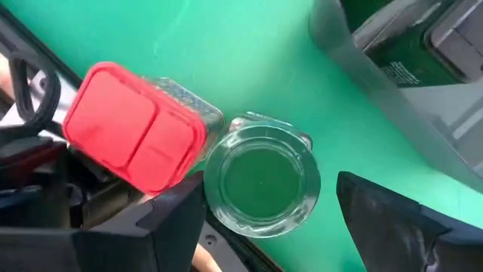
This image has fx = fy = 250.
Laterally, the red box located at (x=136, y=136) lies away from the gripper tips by six centimetres to the left.
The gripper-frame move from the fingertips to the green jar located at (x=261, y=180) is zero centimetres to the left, one centimetre up and one centimetre back.
